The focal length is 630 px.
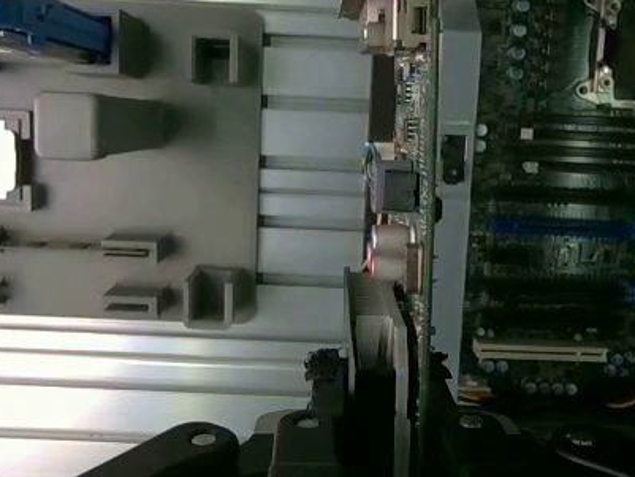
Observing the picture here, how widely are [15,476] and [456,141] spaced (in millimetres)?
409

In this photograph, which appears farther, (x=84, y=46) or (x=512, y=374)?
(x=512, y=374)

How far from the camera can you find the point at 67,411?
0.454 metres

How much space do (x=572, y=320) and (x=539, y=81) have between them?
15.9 cm

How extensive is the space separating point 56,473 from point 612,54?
47.5cm

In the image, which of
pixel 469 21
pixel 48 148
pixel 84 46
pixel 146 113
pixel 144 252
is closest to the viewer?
pixel 469 21

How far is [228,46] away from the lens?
1.229 feet

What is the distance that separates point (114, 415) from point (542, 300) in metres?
0.307

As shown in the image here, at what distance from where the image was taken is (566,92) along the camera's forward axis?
1.253 ft

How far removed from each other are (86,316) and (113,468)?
360 mm

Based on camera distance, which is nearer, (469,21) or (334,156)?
(469,21)

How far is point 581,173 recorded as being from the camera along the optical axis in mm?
391

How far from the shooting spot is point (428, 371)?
12.2 cm

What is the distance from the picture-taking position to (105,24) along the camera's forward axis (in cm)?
35.7

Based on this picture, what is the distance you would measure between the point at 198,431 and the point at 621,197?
364mm

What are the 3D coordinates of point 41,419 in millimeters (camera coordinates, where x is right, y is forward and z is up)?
(-195, 456, -127)

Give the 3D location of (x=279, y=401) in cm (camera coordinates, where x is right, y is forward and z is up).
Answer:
(-2.6, 44.9, -11.4)

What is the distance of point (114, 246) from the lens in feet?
1.306

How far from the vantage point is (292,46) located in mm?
400

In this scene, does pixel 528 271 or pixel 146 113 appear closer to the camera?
pixel 146 113

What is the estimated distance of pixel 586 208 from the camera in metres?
0.395

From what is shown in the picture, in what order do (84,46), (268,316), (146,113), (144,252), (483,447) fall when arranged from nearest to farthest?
(483,447) → (84,46) → (146,113) → (144,252) → (268,316)

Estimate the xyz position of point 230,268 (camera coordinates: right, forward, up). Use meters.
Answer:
(-0.058, 0.425, -0.020)
